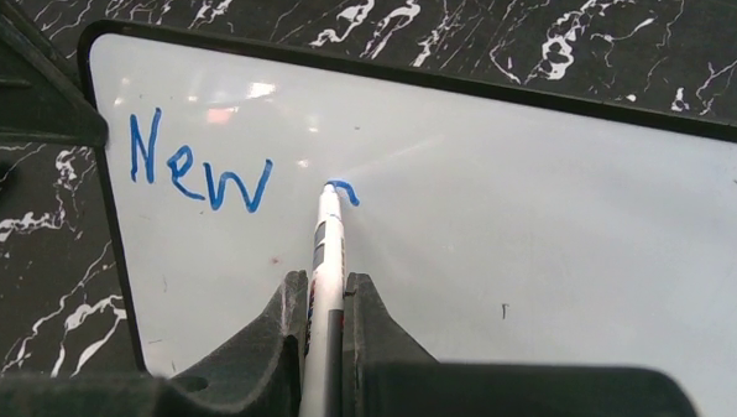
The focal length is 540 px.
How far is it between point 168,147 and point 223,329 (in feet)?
0.31

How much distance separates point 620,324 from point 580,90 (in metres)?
0.25

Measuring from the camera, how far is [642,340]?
0.644ft

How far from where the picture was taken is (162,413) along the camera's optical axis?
0.116 feet

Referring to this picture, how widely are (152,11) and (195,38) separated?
0.34 metres

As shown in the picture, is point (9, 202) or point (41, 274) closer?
point (41, 274)

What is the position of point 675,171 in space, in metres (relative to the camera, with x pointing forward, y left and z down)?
(0.164, -0.094, -0.011)

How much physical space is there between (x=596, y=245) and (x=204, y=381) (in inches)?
5.99

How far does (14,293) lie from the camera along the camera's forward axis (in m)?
0.37

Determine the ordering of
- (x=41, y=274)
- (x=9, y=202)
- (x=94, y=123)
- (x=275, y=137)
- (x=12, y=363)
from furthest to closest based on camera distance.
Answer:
(x=9, y=202) → (x=41, y=274) → (x=12, y=363) → (x=94, y=123) → (x=275, y=137)

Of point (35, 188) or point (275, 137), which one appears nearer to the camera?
point (275, 137)

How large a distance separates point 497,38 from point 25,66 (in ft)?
1.09

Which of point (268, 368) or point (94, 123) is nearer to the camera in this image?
point (268, 368)

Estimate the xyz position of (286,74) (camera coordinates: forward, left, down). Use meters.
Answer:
(0.192, 0.029, -0.048)

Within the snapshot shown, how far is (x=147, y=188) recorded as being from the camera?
239 millimetres

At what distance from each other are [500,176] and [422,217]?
3.3cm

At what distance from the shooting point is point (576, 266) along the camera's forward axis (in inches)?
7.51

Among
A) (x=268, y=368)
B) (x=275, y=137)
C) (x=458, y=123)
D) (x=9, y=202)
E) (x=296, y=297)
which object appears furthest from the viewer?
(x=9, y=202)

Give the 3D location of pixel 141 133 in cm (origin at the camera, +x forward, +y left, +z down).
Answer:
(22.5, 9.6, -3.2)

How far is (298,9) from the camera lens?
0.47m

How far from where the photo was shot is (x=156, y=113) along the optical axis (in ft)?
0.72

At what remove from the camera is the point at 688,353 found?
19.3 cm

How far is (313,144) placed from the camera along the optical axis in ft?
0.66
